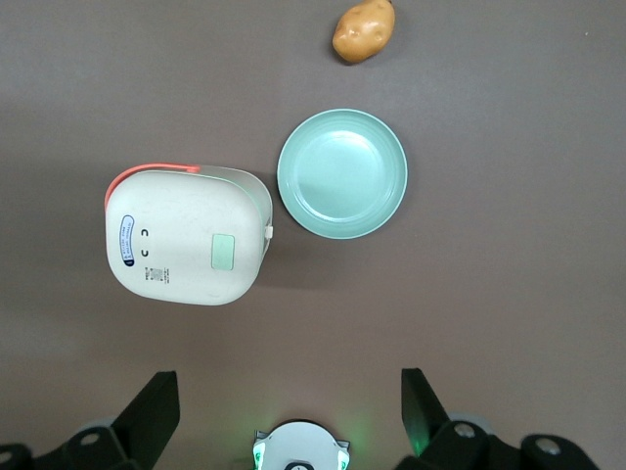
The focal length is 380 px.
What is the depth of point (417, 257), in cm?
63.5
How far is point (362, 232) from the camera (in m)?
0.603
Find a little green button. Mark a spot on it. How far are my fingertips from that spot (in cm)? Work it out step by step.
Where the fingertips would meet: at (293, 365), depth ≈ 15.5 cm
Little green button: at (222, 254), depth ≈ 44.5 cm
Forward = object depth - fingertip depth = 44.5 - 15.5 = 29.0 cm
Right of the fingertips ≈ -10.2 cm
Down from the fingertips ≈ -3.2 cm
Total distance = √(forward² + right² + down²) = √(29.0² + (-10.2)² + (-3.2)²) = 30.9 cm
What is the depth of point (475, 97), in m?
0.567
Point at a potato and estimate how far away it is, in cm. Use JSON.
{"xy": [364, 29], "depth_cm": 49.9}
